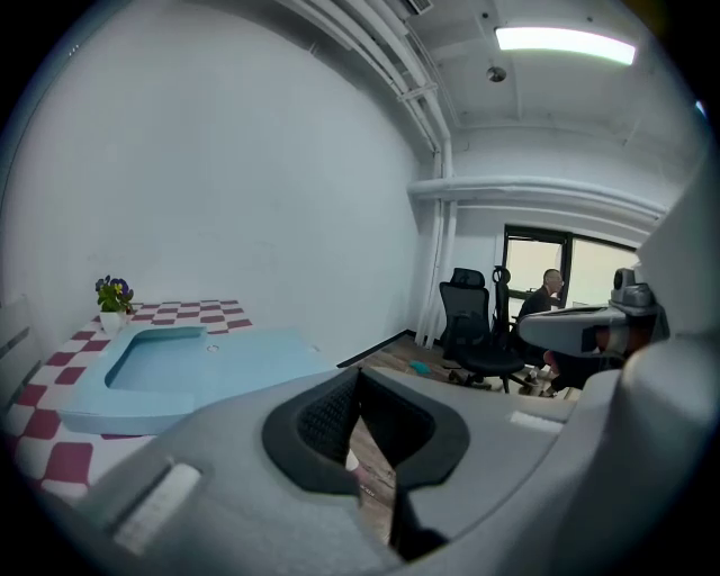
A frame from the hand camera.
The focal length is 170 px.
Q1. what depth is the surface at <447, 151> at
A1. ~1.480 metres

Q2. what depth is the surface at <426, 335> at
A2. ~2.112 metres

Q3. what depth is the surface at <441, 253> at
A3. ~1.932 metres

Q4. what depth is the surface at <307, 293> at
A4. ~1.079 metres

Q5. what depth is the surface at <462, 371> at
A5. ~1.401 metres

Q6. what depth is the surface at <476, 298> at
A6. ~1.389 metres

